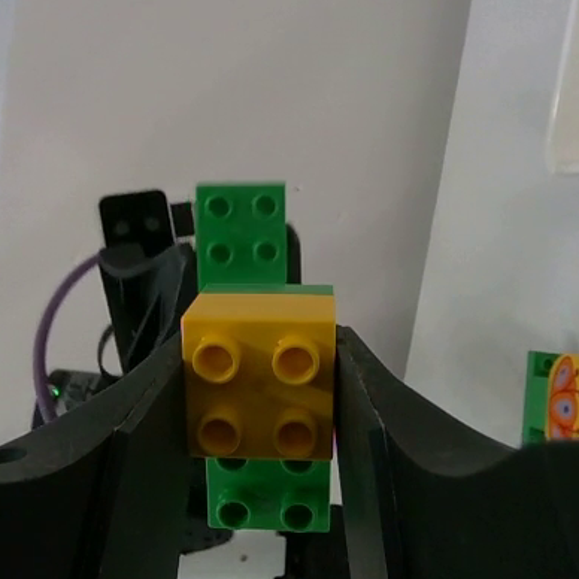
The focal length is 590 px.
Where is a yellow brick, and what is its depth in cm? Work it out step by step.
Pixel: (257, 351)
Opposite edges: (256, 456), (259, 294)
Size in the image = sqrt((259 - 256)^2 + (456 - 294)^2) = 162 px
True size: about 3.5 cm
Distance = focal length * true size / size in the image = 590 * 3.5 / 162 = 12.7 cm
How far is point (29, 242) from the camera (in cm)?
75.5
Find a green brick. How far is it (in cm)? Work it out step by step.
Pixel: (279, 496)
Opposite edges: (208, 493), (329, 497)
Size in the image = sqrt((329 - 208)^2 + (497 - 493)^2) = 121 px
True size: about 3.0 cm
Distance = focal length * true size / size in the image = 590 * 3.0 / 121 = 14.6 cm
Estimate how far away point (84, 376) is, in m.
0.362
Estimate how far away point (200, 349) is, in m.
0.119
